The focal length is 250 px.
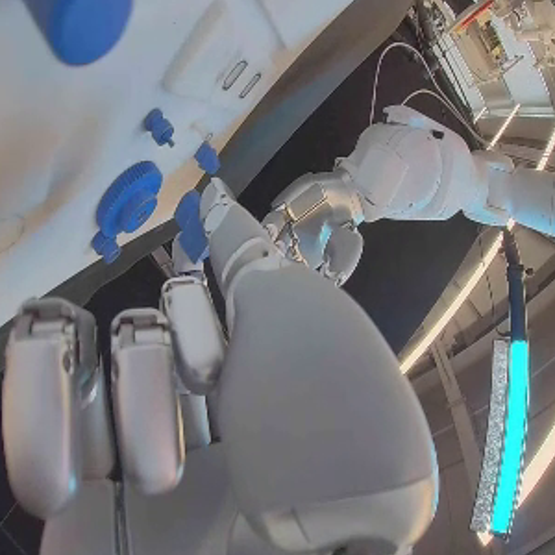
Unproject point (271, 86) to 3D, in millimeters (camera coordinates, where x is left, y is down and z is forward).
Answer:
(4, -174, 254)

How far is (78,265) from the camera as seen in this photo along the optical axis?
188 mm

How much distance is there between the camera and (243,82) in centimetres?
19.0

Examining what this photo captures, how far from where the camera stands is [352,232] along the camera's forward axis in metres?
0.27

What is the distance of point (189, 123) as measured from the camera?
0.19m

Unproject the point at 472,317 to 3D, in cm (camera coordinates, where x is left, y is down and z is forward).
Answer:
(-272.0, 40.5, 288.4)

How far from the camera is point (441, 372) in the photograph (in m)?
2.36

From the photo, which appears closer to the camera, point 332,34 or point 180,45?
point 180,45

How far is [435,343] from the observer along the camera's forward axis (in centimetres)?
265.2

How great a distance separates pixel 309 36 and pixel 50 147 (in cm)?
24.6

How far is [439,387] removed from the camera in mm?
2714

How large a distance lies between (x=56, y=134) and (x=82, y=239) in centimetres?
11.3

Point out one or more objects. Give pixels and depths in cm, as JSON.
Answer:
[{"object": "gear", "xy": [126, 197], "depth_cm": 16.3}]

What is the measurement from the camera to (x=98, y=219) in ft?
0.53

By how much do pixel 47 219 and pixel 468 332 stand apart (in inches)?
156.11

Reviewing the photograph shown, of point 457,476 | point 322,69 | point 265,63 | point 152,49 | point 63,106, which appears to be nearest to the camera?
point 63,106

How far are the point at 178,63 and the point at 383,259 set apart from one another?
1265mm

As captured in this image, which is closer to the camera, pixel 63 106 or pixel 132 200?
pixel 63 106
